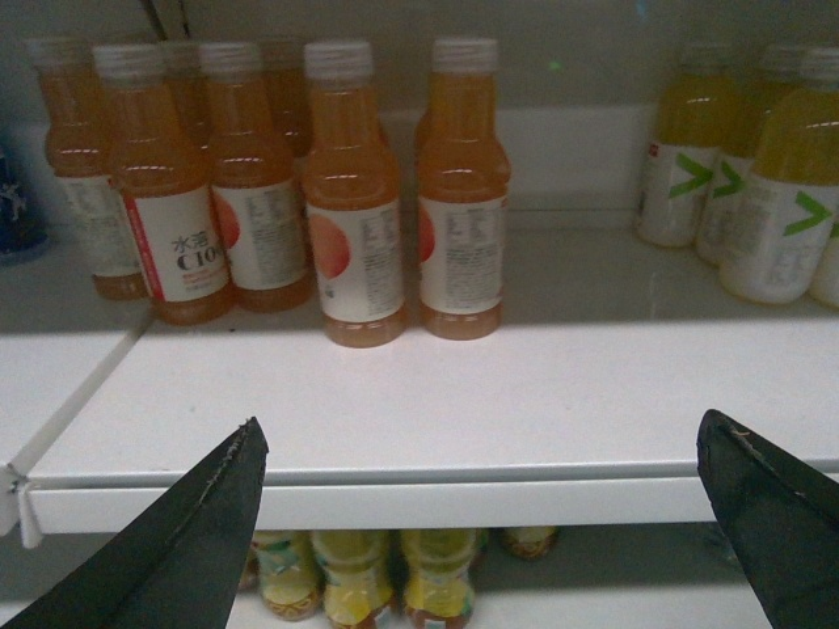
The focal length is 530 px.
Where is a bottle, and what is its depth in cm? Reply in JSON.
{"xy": [464, 167], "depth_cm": 33.8}
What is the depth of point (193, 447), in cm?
30.3
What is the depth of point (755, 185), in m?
0.399
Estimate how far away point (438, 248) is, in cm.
36.1
